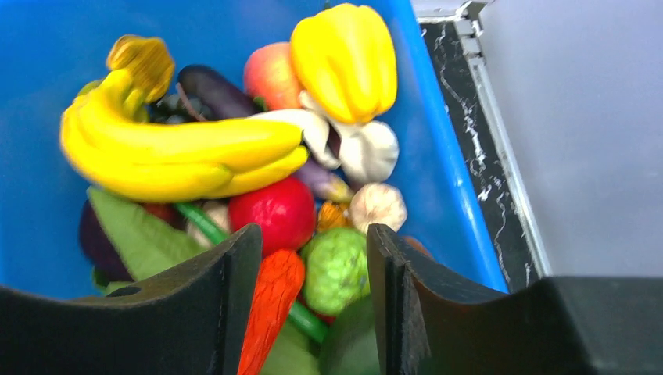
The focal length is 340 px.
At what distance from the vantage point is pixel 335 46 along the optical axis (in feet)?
0.83

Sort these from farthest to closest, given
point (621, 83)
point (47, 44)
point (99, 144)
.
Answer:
point (621, 83) → point (47, 44) → point (99, 144)

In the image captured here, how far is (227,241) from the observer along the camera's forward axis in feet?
0.37

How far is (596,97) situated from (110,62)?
0.44 metres

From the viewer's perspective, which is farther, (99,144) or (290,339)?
(290,339)

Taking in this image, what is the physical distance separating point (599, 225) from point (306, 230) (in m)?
0.31

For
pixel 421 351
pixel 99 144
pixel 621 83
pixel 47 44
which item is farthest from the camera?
pixel 621 83

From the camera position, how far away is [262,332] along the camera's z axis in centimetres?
23.4

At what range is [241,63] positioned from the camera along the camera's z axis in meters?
0.32

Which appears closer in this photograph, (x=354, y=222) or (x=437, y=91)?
(x=437, y=91)

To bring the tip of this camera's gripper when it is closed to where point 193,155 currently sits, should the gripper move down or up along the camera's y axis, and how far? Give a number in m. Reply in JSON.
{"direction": "up", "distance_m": 0.039}

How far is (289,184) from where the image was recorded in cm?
27.6

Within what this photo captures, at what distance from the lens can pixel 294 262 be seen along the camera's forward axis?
260 millimetres

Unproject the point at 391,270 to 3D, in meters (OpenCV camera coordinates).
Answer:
(0.017, 0.023, 0.096)

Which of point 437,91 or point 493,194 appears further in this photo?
point 493,194

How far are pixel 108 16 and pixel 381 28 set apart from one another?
0.20 meters

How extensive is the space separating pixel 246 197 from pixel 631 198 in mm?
358

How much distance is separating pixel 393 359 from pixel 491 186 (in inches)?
13.73

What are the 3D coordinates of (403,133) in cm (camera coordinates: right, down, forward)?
(6.1, -4.9, 28.9)

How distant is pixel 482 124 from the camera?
0.41 meters

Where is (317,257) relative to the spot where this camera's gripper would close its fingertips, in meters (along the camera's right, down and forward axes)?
(-0.003, 0.035, 0.120)

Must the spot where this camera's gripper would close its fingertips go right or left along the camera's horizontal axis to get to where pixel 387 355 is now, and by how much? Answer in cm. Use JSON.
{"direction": "right", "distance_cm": 2.5}

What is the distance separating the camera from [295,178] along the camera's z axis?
286 millimetres

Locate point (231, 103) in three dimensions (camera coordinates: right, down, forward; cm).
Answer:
(-8.8, -7.7, 29.8)

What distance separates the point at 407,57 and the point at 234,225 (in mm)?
191

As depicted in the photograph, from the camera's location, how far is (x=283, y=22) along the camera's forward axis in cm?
28.6

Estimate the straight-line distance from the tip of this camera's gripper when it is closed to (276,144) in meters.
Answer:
0.09
